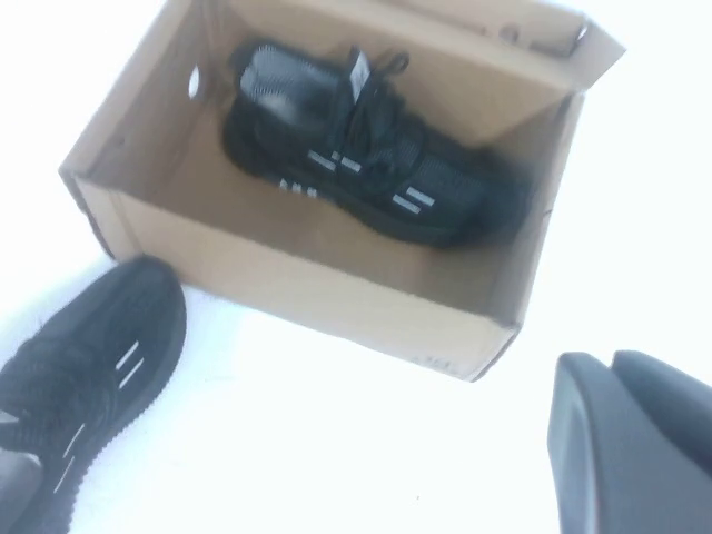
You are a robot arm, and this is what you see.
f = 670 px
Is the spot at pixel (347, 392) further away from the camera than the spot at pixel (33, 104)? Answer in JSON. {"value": false}
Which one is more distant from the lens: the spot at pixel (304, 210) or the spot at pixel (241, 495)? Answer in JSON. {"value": "spot at pixel (304, 210)"}
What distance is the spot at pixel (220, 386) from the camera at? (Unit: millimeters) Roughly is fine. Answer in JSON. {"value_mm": 485}
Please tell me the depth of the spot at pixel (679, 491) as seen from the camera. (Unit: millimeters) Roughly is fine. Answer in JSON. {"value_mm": 74}
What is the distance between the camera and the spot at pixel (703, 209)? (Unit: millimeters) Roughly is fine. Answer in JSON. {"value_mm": 586}
